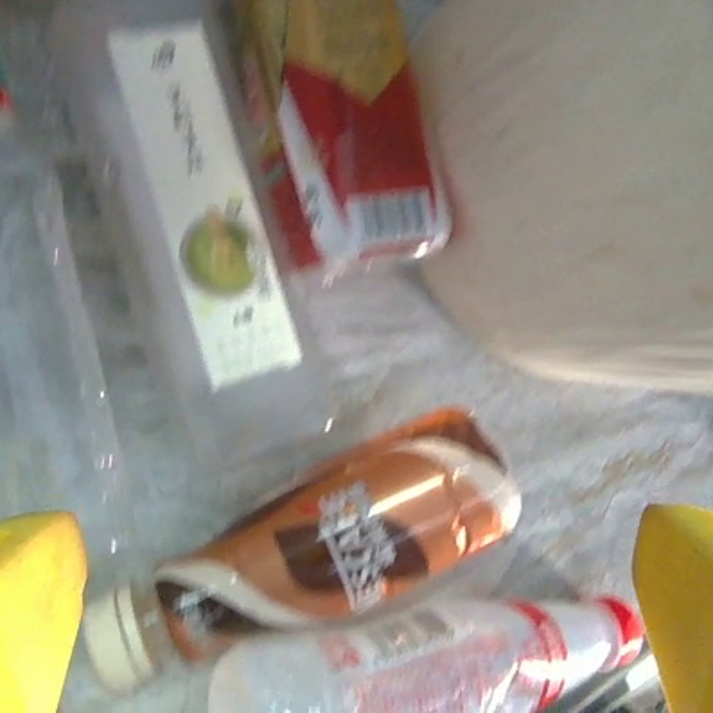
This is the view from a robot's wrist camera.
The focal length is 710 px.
gripper has to go right for the brown Nescafe bottle at column 387, row 516?
A: No
B: Yes
Answer: B
